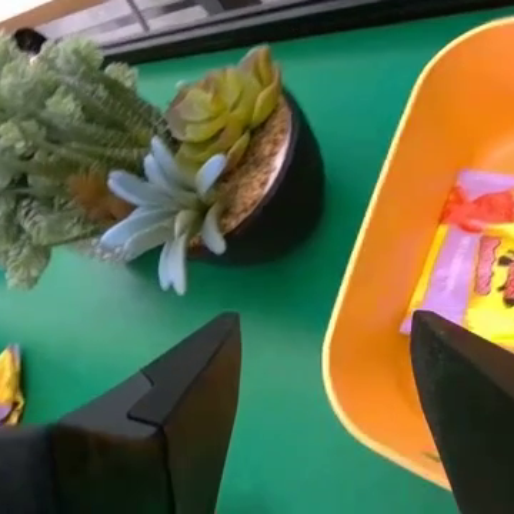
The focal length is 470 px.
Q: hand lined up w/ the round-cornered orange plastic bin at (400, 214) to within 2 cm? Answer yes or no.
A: No
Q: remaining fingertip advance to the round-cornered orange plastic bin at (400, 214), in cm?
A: 8.0 cm
